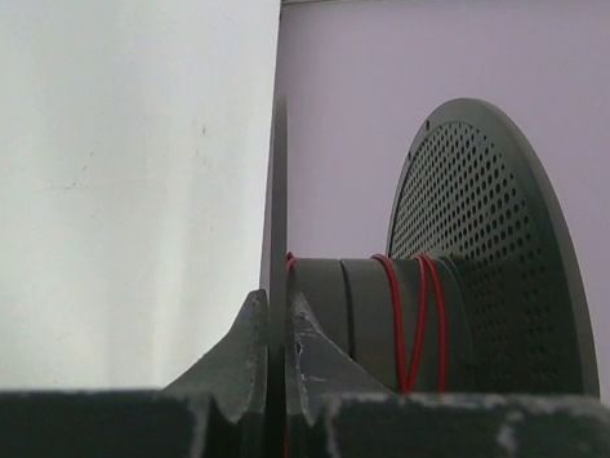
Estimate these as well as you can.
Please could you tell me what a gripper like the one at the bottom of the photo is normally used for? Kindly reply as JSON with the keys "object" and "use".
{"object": "gripper", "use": "grasping and holding objects"}
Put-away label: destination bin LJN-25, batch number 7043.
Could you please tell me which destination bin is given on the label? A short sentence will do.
The destination bin is LJN-25.
What's the distance to the spot at pixel column 74, row 217 from the camera position?
0.458m.
Looking at this photo, what's the depth of the spool at column 486, row 253?
0.161m.
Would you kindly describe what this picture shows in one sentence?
A dark gripper is seen close up in front of a dark grey cylinder with red strands around it and a round perforated plate at its end, with a white surface on the left and a pale lilac background.
distance camera the spot at pixel column 596, row 325
0.682m.
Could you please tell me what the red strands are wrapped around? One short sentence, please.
The red strands are wrapped around a dark grey cylinder.
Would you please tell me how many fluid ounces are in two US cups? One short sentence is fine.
There are 16 US fluid ounces in two US cups.
